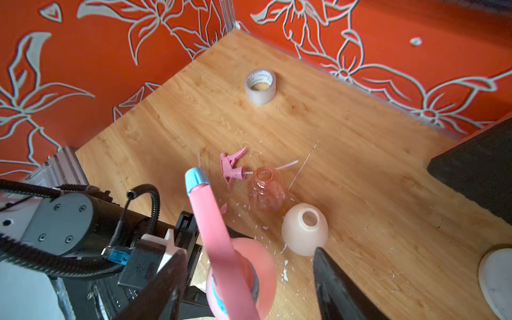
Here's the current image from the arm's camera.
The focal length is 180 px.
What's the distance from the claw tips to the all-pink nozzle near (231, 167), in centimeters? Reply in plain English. Looks like 35.7 cm.
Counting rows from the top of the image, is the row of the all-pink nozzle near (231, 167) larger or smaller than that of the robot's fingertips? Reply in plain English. The row number is smaller for the all-pink nozzle near (231, 167).
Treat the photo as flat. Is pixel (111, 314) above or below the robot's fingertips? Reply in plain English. In the photo, pixel (111, 314) is below the robot's fingertips.
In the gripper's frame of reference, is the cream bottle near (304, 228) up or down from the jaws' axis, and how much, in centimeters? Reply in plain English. The up/down move of the end effector in its own frame that lines it up with the cream bottle near (304, 228) is 11.2 cm down.
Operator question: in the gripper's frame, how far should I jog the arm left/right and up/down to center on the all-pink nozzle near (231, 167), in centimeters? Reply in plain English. Aligning the claw with the all-pink nozzle near (231, 167) in the gripper's frame takes 5.1 cm to the left and 13.6 cm down.
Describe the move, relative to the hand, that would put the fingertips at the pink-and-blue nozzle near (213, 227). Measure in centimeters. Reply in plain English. The fingertips need to go 2.2 cm to the left, 0.7 cm up and 1.3 cm forward.
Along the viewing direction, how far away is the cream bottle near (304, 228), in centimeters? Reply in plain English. It's roughly 25.4 cm from the lens.
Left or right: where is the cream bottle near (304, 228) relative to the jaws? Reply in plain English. The answer is right.
